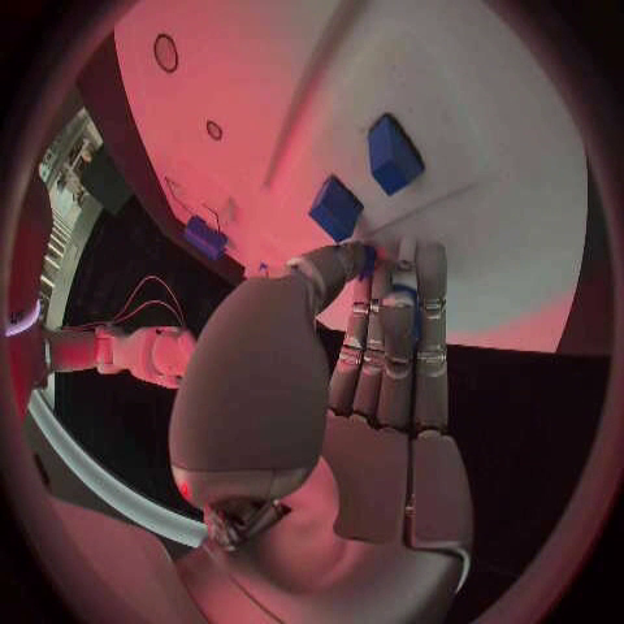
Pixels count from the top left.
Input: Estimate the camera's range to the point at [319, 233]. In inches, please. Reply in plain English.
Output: From the lens, the point at [319, 233] is about 4.9 inches away.
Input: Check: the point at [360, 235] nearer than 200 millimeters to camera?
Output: Yes.
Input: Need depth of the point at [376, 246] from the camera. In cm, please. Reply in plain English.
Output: Seen from the camera, the point at [376, 246] lies at a depth of 11.3 centimeters.
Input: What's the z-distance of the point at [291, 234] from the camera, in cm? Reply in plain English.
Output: The estimated depth of the point at [291, 234] from the camera is 14.4 centimeters.
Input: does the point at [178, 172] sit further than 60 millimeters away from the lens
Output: Yes.
